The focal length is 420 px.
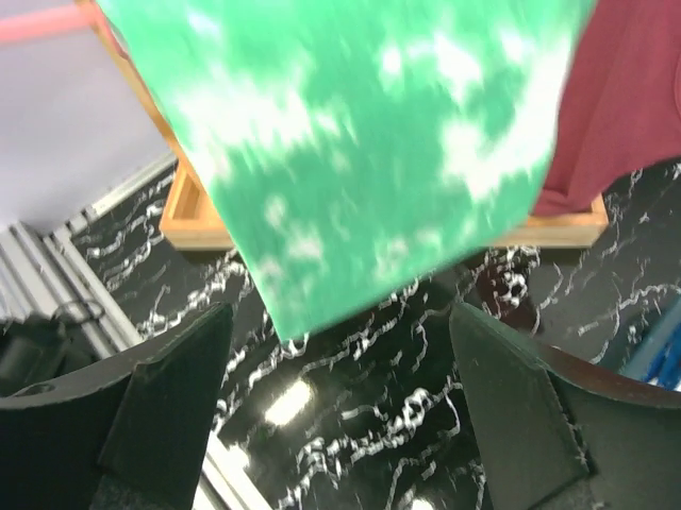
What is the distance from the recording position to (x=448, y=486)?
0.422 metres

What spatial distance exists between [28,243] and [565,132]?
29.72 inches

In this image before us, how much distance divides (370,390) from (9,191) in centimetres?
60.5

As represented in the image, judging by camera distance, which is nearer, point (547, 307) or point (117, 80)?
point (547, 307)

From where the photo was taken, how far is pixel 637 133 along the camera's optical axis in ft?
1.127

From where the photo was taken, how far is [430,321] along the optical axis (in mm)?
508

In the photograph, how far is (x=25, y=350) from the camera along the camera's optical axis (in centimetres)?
40.0

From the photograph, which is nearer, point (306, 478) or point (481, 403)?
point (481, 403)

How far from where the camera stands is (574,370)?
0.086 m

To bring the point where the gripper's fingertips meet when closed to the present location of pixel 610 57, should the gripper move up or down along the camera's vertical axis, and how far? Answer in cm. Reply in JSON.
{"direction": "up", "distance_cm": 19.0}

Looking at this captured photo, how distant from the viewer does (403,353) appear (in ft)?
1.617

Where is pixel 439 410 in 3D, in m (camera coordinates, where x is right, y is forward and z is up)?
(0.105, 0.458, -0.167)

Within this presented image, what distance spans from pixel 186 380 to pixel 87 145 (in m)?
0.694

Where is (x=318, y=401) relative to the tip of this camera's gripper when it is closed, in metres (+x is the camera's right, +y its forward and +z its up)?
(-0.028, 0.328, -0.143)

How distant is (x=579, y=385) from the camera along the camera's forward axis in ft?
0.246

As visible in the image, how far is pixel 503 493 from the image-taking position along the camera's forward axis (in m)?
0.101

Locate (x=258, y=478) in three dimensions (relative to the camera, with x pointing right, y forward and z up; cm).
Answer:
(-9.3, 44.6, -23.6)

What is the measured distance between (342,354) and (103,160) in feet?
1.713

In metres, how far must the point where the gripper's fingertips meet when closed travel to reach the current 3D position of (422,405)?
0.356

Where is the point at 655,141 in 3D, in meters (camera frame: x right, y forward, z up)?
(0.256, 0.339, 0.097)

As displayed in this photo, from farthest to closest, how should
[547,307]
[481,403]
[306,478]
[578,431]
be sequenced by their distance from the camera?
[547,307]
[306,478]
[481,403]
[578,431]

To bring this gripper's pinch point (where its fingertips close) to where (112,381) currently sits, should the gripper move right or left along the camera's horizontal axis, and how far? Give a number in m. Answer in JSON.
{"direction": "left", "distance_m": 0.043}

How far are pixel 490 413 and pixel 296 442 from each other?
395mm

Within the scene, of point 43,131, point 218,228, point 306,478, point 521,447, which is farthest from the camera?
point 43,131

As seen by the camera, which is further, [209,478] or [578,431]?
[209,478]

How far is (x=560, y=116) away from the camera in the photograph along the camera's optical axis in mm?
431
